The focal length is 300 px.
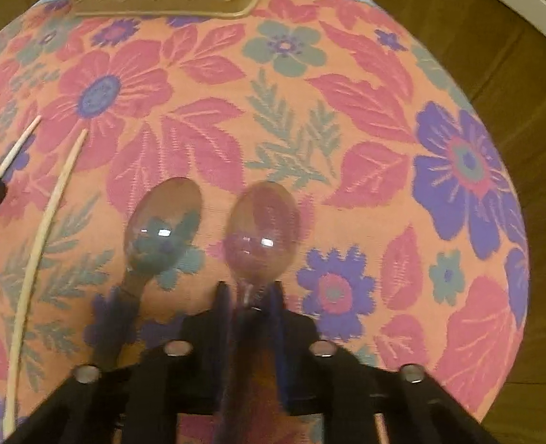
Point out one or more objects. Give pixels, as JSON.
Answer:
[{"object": "pinkish clear spoon", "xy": [264, 227]}, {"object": "bluish clear spoon", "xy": [161, 232]}]

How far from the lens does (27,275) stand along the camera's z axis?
0.111 m

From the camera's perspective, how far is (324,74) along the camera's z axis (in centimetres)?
17.8

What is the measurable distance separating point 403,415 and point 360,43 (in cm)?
23.8

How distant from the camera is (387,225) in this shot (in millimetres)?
146

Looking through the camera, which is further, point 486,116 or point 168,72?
point 486,116

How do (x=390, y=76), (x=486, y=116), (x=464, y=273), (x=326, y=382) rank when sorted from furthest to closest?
(x=486, y=116) > (x=390, y=76) > (x=464, y=273) > (x=326, y=382)

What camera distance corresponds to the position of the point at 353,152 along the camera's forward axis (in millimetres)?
158

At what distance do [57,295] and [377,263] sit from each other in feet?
0.529

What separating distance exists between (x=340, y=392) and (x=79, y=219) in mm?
141

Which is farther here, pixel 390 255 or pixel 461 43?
pixel 461 43

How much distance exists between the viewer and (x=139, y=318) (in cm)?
11.8

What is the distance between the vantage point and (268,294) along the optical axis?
0.120 m

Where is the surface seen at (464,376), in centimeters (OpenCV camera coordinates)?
(11.0, 8.6, 12.3)

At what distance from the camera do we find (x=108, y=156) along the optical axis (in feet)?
0.463

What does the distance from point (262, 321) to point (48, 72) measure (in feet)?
0.787

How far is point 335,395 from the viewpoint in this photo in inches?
2.48

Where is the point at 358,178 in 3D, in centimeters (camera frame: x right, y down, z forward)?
(4.7, -2.3, 15.3)
